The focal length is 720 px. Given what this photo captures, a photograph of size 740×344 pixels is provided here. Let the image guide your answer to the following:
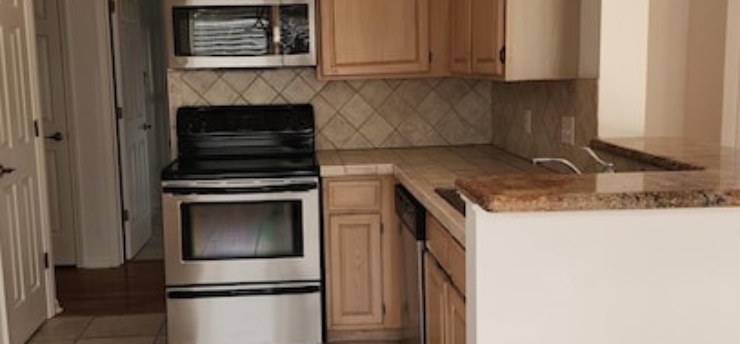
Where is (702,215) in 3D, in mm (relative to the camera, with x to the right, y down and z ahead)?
(686, 90, 1544)

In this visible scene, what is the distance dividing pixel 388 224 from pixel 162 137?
344 centimetres

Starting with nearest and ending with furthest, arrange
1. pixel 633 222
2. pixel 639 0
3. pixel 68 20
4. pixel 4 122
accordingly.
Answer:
pixel 633 222, pixel 639 0, pixel 4 122, pixel 68 20

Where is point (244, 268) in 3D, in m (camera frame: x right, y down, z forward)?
(-0.56, 0.43, 3.22)

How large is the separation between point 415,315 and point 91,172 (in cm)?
278

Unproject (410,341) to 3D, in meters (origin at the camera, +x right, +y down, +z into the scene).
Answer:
(0.16, 0.69, 3.00)

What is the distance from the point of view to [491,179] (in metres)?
1.63

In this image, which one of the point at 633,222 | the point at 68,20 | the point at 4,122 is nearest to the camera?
the point at 633,222

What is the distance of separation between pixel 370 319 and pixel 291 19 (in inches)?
57.1

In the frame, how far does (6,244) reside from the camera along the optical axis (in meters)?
3.20

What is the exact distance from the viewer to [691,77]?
5427 mm

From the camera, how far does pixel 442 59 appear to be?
3.49m

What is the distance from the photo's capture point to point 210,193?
314cm

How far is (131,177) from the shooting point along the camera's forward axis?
504cm

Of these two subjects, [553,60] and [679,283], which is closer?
[679,283]

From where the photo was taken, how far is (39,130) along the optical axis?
3638 millimetres

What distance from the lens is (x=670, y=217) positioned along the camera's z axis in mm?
1540

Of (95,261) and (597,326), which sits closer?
(597,326)

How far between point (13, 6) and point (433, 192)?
2.27 metres

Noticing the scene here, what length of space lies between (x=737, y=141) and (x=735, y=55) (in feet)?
2.09

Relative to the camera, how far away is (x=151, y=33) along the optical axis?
5.67 metres

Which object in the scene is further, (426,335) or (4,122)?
(4,122)

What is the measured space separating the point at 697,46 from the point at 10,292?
4.75 metres
